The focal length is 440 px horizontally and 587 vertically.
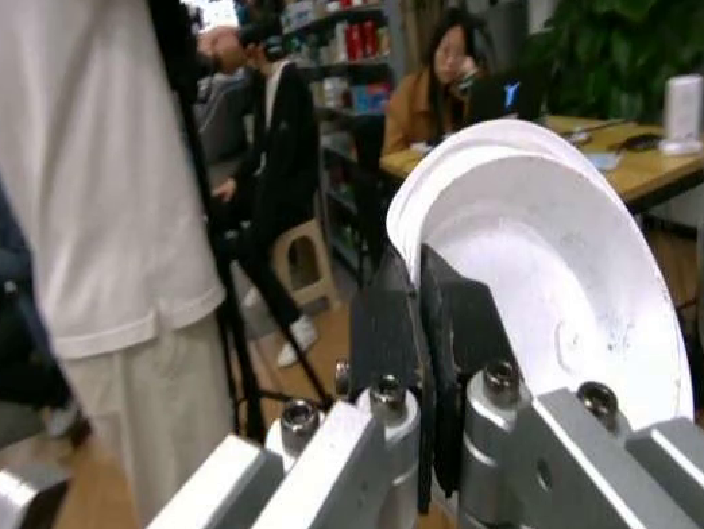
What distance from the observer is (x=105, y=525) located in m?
1.691

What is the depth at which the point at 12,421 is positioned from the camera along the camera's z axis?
2.347 metres

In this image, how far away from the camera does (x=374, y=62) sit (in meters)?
2.676

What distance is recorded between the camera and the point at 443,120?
6.593 feet

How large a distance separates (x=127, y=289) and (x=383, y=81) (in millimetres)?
2283

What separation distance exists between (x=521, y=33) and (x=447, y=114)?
1236 millimetres

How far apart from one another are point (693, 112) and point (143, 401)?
4.914ft

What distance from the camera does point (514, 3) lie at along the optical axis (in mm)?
2847

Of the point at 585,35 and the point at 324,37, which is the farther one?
the point at 324,37

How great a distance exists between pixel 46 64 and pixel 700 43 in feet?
9.021

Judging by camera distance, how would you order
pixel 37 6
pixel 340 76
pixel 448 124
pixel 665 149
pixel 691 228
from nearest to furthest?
pixel 37 6
pixel 665 149
pixel 448 124
pixel 691 228
pixel 340 76

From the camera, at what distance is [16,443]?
2.226 m

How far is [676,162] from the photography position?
3.988 feet

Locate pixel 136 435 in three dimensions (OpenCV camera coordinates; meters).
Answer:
(-0.377, 0.225, 0.773)

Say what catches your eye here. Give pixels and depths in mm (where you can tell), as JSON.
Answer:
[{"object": "wooden table", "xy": [637, 165], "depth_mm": 1262}, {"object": "white paper plate", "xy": [556, 281]}]

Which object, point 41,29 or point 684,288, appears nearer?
point 41,29

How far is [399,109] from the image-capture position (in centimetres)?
204.5

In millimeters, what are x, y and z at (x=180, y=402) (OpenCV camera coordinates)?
(-304, 184, 781)
